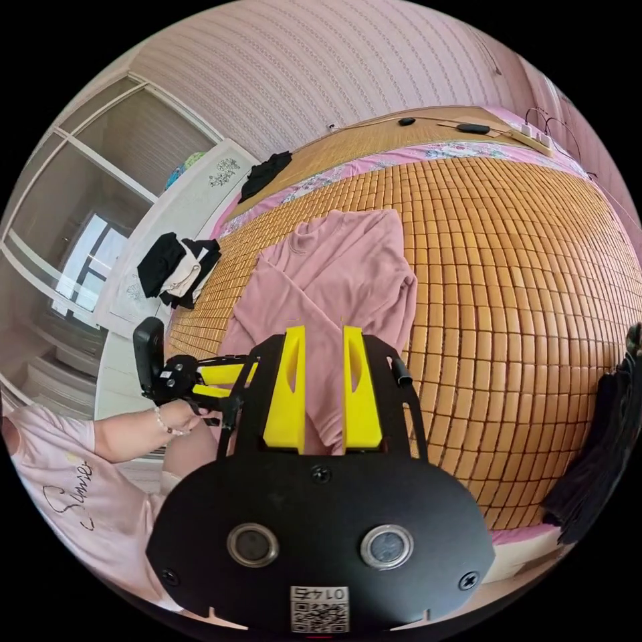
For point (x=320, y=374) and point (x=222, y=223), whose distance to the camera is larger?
Point (x=222, y=223)

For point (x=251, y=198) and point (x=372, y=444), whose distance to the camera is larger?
Point (x=251, y=198)

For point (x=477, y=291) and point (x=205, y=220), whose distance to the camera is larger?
Point (x=205, y=220)

